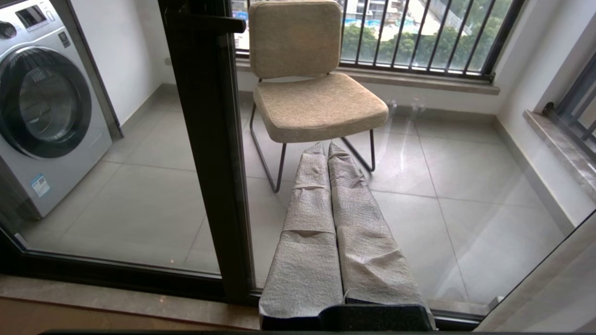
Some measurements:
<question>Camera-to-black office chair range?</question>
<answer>I don't see any black office chair in this image.</answer>
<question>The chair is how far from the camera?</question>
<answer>Relative to the camera, the chair sits at a depth of 1.73 m.</answer>
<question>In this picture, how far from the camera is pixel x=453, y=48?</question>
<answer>The estimated depth of pixel x=453, y=48 from the camera is 2.07 m.</answer>
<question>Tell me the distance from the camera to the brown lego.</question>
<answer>This photo doesn't show any brown lego.</answer>
